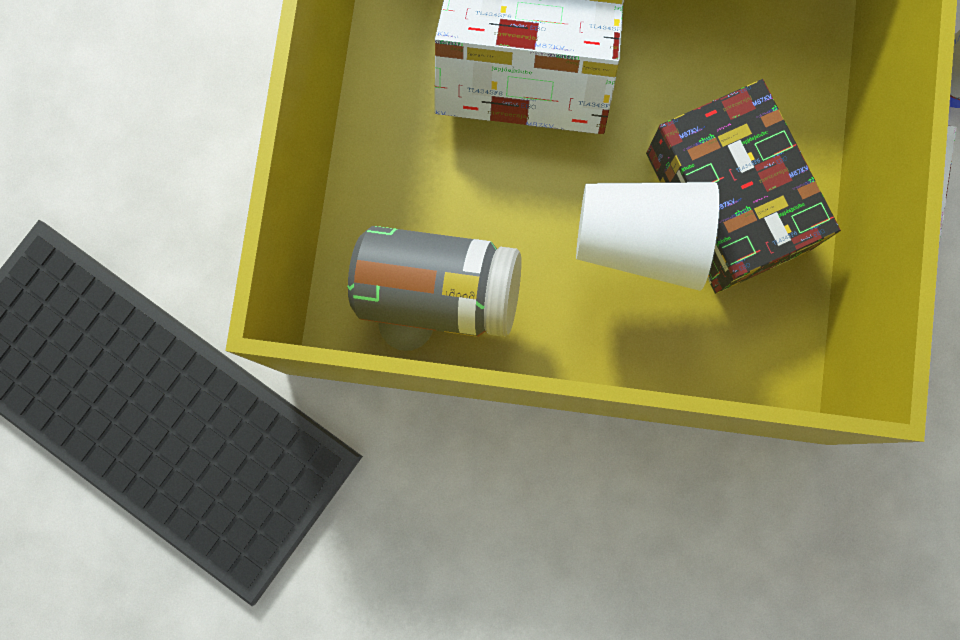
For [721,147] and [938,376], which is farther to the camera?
[938,376]

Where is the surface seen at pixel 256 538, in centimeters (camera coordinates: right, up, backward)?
(-15.9, -15.5, -72.4)

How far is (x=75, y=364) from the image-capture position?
0.743 meters

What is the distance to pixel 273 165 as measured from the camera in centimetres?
60.9

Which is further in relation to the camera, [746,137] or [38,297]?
[38,297]

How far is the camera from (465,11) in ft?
2.302

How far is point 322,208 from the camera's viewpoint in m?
0.768

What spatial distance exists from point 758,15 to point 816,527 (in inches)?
15.24

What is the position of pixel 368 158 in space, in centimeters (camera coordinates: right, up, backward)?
(-8.5, 12.2, -77.4)

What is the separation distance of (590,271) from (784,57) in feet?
0.732

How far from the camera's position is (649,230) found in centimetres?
63.9

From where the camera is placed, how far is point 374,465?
2.448 feet

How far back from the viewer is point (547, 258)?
76.1cm

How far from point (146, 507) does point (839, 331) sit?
0.509 metres

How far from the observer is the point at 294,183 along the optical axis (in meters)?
0.668

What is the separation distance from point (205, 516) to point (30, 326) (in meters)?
0.192
